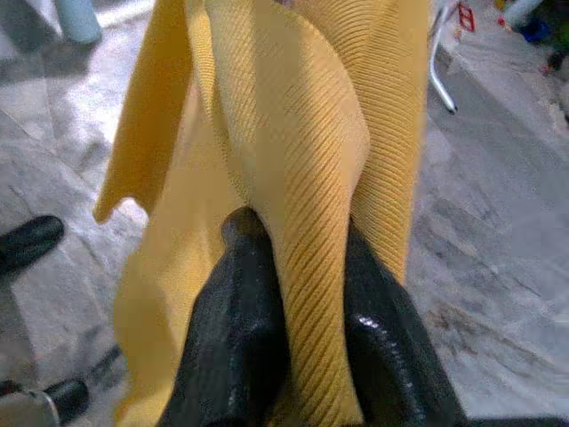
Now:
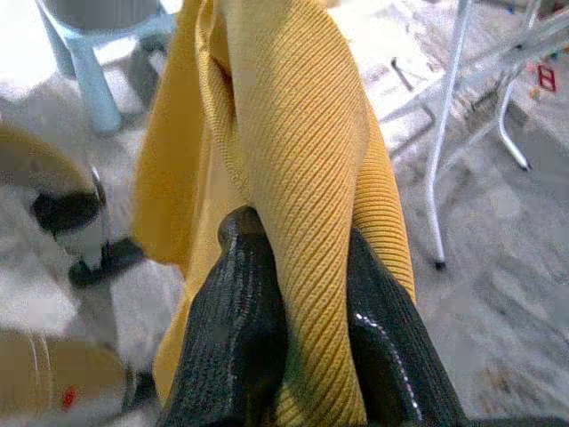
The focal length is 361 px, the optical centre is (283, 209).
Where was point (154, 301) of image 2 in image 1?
[73, 295]
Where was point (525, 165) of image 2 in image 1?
[452, 107]
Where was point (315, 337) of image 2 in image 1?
moved
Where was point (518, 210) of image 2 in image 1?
[448, 153]
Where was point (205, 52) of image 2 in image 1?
moved
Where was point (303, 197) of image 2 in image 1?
moved
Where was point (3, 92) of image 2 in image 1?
out of view
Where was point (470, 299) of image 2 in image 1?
[411, 246]
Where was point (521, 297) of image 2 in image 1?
[455, 238]
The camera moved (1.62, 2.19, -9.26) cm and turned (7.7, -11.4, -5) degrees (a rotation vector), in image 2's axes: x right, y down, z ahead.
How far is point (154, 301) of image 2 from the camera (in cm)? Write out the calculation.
Match in image 1: (73, 295)
Lens distortion: small
Without the rotation = (73, 295) rotated by (-7.7, 11.4, 5) degrees = (146, 323)
Shift in y = 323 − 301 = 22 px
Pixels from centre = 323 − 209 = 114 px
Depth = (focal length × move down − pixels from centre × move ahead) / shift = (361 × 2.19 − 114 × (-9.26)) / 22 = (790.59 − (-1055.64)) / 22 = 1846.23 / 22 = 83.9 cm
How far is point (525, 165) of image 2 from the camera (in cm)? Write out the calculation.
Match in image 1: (452, 107)
Lens distortion: small
Without the rotation = (452, 107) rotated by (-7.7, 11.4, 5) degrees = (551, 168)
Shift in x = 551 − 525 = 26 px
Pixels from centre = 551 − 283 = 268 px
Depth = (focal length × move right − pixels from centre × move ahead) / shift = (361 × 1.62 − 268 × (-9.26)) / 26 = (584.82 − (-2481.68)) / 26 = 3066.5 / 26 = 117.9 cm
